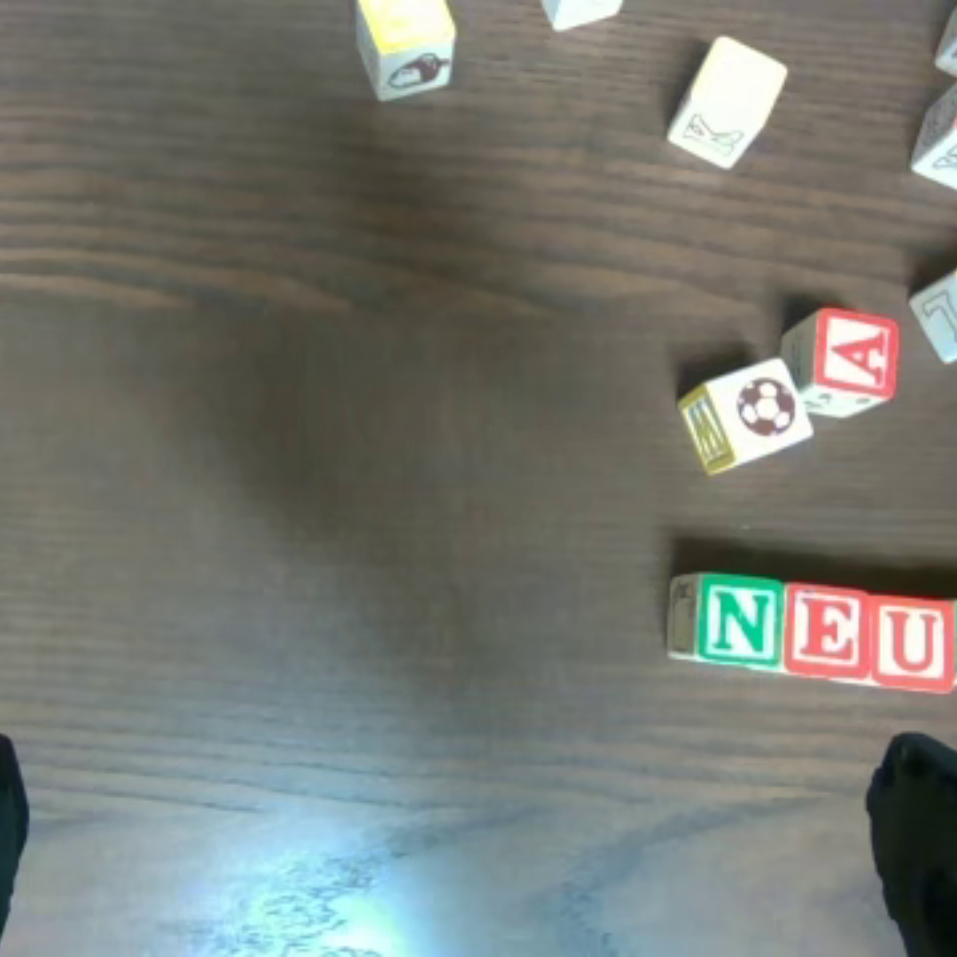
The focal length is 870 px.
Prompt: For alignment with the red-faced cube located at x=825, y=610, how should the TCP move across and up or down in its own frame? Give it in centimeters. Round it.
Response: 13 to the right and 9 down

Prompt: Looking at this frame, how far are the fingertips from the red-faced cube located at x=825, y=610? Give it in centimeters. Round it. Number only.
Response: 23

